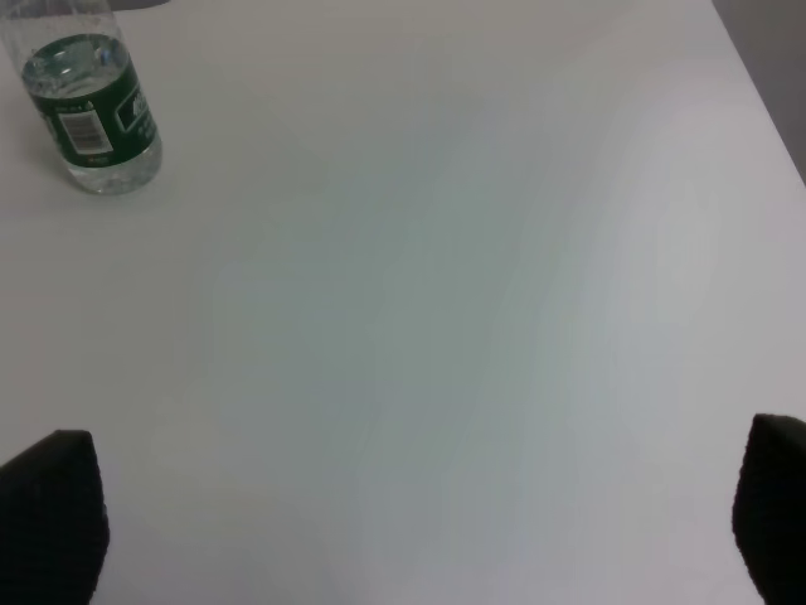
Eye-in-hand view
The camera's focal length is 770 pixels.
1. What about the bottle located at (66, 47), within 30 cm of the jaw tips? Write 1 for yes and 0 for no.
0
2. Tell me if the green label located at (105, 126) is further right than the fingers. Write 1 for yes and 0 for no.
0
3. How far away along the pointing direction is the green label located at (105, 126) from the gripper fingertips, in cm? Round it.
35
